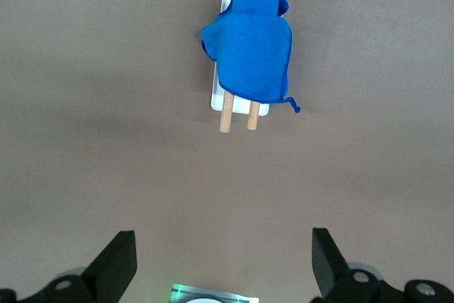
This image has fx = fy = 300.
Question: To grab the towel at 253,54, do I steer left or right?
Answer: right

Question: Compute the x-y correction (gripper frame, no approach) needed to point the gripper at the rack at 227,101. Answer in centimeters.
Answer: left: 1.4 cm, up: 6.8 cm

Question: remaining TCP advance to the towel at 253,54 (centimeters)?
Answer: about 24.3 cm

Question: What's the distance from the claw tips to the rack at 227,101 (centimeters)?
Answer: about 27.0 cm

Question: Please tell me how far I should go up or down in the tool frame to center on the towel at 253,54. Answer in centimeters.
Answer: up: 13.1 cm

